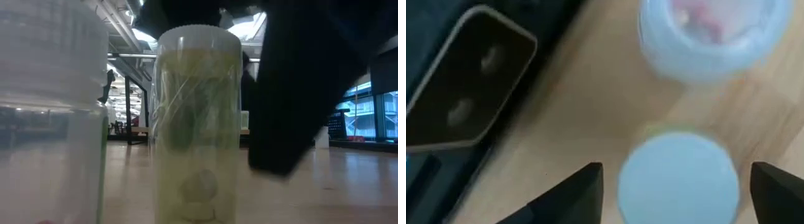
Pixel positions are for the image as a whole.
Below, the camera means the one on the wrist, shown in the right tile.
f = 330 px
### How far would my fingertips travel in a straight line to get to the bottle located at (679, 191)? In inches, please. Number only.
1.4

